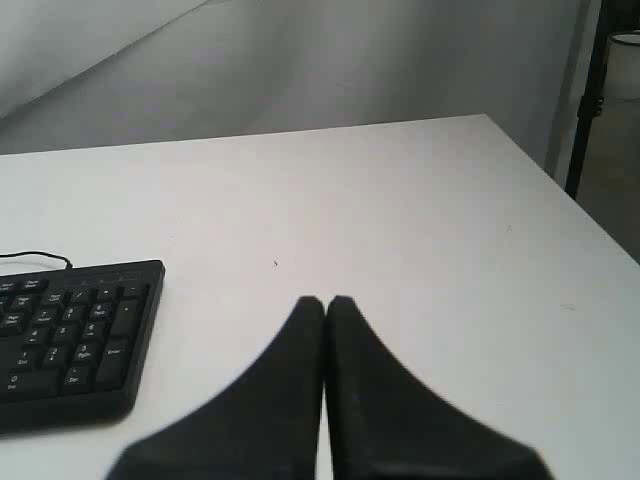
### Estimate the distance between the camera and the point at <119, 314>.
around 353 millimeters

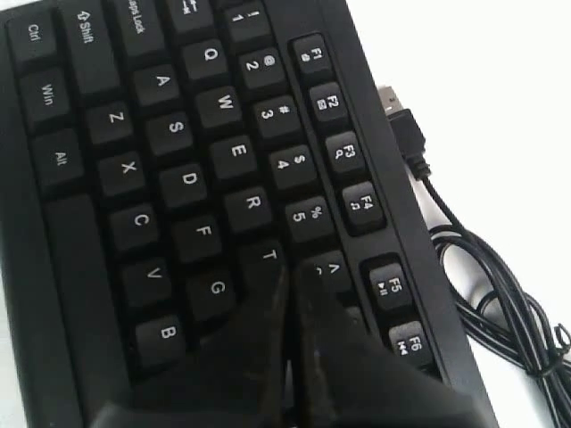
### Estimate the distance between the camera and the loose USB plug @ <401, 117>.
around 174 millimeters

